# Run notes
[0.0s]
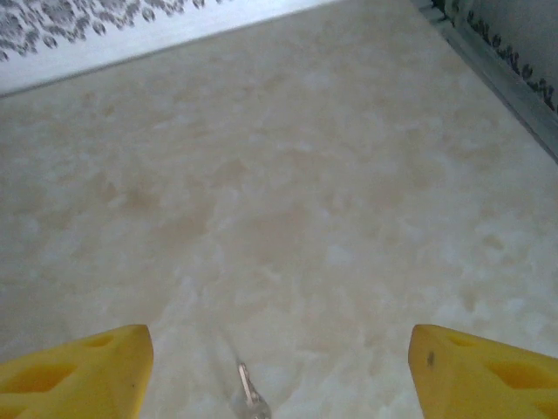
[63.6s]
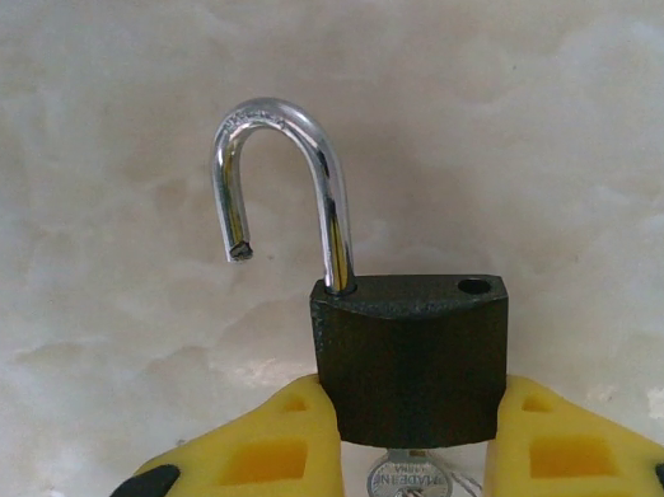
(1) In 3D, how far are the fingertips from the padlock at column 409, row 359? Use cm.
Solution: 1.8
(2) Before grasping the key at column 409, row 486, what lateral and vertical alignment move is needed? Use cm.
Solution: right 0.2, then down 2.1
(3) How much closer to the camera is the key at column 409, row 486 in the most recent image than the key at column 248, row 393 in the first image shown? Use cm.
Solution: 11.2
